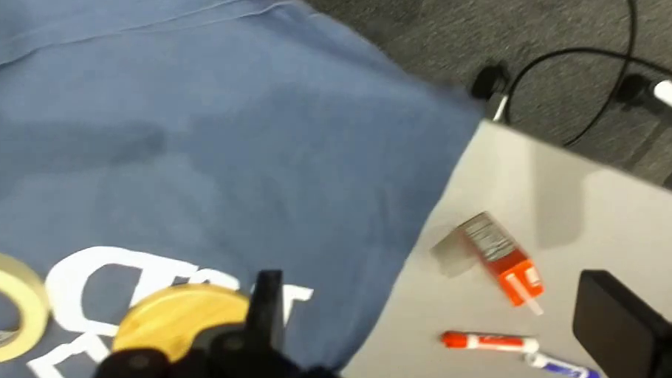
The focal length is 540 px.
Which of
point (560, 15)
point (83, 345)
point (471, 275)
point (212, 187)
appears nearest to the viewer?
point (212, 187)

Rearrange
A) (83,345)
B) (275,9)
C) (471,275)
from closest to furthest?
(275,9) < (83,345) < (471,275)

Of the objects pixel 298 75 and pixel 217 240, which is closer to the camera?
pixel 298 75

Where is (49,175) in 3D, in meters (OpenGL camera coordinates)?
(-0.239, 0.011, -0.448)

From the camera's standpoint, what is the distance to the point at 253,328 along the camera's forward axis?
0.121m

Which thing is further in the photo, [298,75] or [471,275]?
[471,275]

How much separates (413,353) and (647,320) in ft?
1.726

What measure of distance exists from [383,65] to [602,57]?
1.071m

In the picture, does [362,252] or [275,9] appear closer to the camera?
[275,9]

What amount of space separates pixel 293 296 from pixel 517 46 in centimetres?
98.4

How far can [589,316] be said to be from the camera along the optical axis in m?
0.151

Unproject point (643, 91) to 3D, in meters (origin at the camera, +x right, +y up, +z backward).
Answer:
(0.740, 0.232, -1.342)

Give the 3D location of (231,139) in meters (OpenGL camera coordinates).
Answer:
(-0.090, 0.042, -0.465)

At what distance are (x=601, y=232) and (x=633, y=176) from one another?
6.7cm

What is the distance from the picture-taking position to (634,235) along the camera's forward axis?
61.2 cm

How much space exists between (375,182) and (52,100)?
28.1 centimetres

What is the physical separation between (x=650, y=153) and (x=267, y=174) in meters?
1.370

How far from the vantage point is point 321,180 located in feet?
1.639

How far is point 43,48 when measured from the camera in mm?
403

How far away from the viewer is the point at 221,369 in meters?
0.106

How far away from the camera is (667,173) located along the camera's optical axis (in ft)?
5.069

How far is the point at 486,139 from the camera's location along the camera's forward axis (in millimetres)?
519

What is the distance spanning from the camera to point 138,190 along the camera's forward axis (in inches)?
18.44
